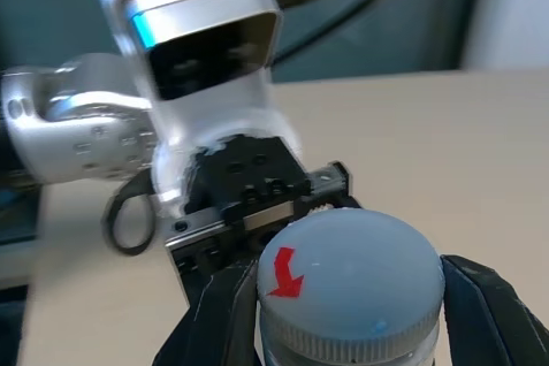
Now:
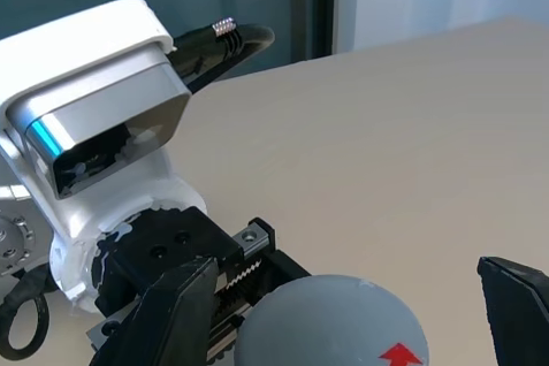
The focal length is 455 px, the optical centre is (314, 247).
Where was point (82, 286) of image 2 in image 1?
[174, 192]
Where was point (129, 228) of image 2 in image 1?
[220, 147]
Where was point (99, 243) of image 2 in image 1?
[193, 155]
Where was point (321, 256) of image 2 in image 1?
hidden
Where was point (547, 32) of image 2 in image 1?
out of view
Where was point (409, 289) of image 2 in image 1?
hidden
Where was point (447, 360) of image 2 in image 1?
out of view
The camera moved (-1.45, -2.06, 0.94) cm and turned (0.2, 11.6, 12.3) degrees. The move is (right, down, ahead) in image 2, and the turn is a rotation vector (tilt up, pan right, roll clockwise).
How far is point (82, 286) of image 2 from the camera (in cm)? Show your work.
In image 1: (174, 192)
Lens distortion: small
Corrected for the turn = (174, 192) rotated by (-0.2, -11.6, -12.3) degrees = (56, 233)
Shift in y = 233 - 286 = -53 px
Pixels from centre = 233 - 247 = -14 px
Depth = (focal length · move down - pixels from centre · move ahead) / shift = (455 · (-2.06) - (-14) · 0.94) / (-53) = (-937.3 - (-13.16)) / (-53) = -924.14 / (-53) = 17.4 cm
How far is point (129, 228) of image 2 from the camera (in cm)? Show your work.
In image 1: (220, 147)
Lens distortion: small
Corrected for the turn = (220, 147) rotated by (-0.2, -11.6, -12.3) degrees = (98, 176)
Shift in y = 176 - 228 = -52 px
Pixels from centre = 176 - 247 = -71 px
Depth = (focal length · move down - pixels from centre · move ahead) / shift = (455 · (-2.06) - (-71) · 0.94) / (-52) = (-937.3 - (-66.74)) / (-52) = -870.56 / (-52) = 16.7 cm
